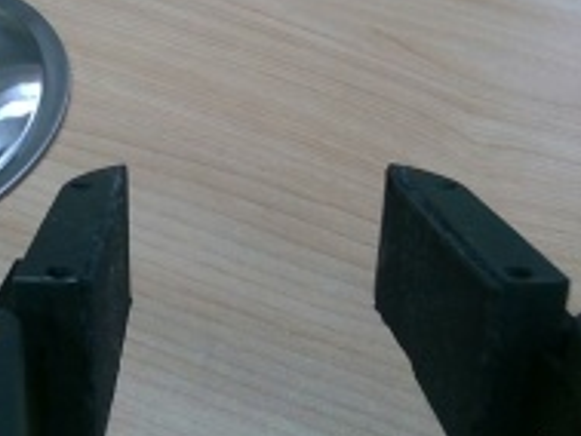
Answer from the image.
- How much farther into the scene does the spot at 484,13 lie than the spot at 410,327, in millimeters?
- 200 millimeters.
- How much farther into the scene does the spot at 364,188 lie than the spot at 106,237, in millimeters?
- 149 millimeters.
- How much farther into the scene does the spot at 425,127 lie than the spot at 517,388, in millimeters?
- 173 millimeters.
